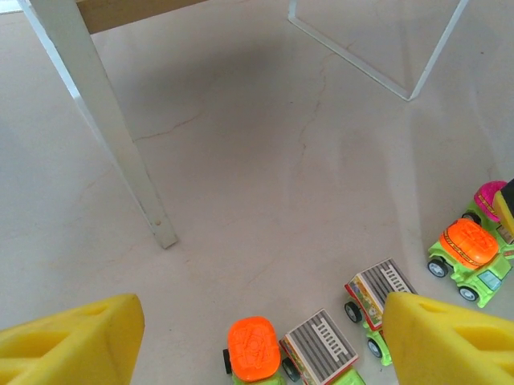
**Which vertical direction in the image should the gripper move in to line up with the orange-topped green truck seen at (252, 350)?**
Down.

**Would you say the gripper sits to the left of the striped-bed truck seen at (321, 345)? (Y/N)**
Y.

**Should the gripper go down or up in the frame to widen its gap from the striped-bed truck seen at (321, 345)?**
Up.

